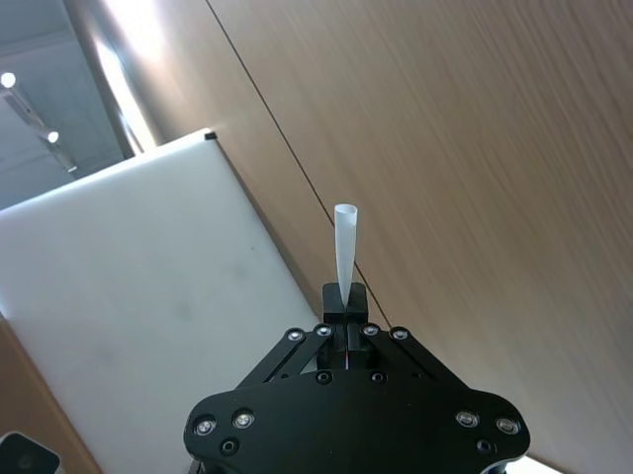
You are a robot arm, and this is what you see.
Question: Which object, the spot at (494,167) or the straw at (343,238), has more distance to the camera?
Answer: the spot at (494,167)

Question: Need depth of the spot at (333,307) from the camera.
Answer: 0.165 metres

Question: how far apart the spot at (494,167) and the straw at (343,238)
Answer: 0.198 metres

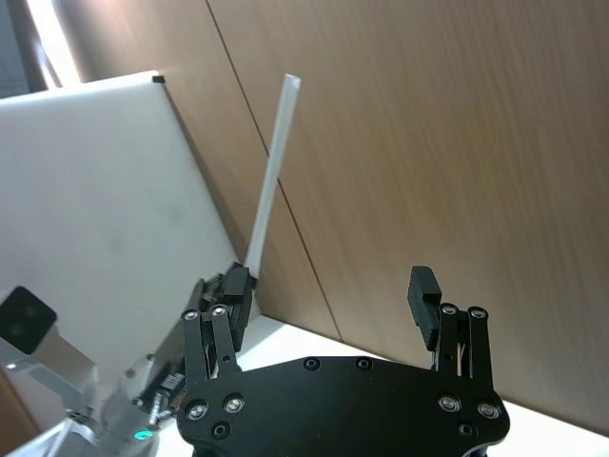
Question: Which object, the spot at (239,309) or the spot at (132,249), has more distance to the camera?
Answer: the spot at (132,249)

Question: Need depth of the spot at (527,388) from the camera.
Answer: 0.433 metres

Question: how far apart the spot at (239,309) and the spot at (498,210)
Answer: 0.302 metres

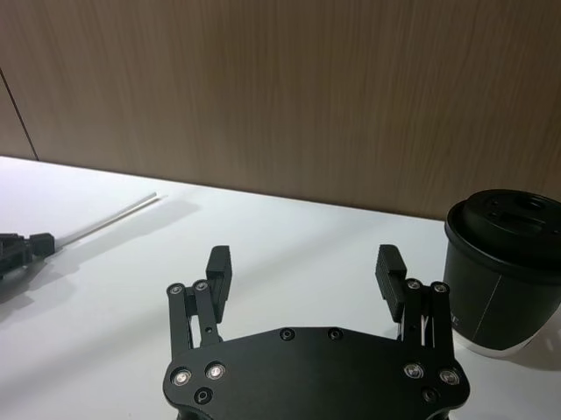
Question: Which object, the cup at (504,263) or the spot at (459,136), has more distance to the camera?
Answer: the spot at (459,136)

Question: Need depth of the spot at (485,233) from the camera.
Answer: 0.212 metres

Question: how far apart the cup at (504,263) and the spot at (499,307)
Answer: 0.034 metres

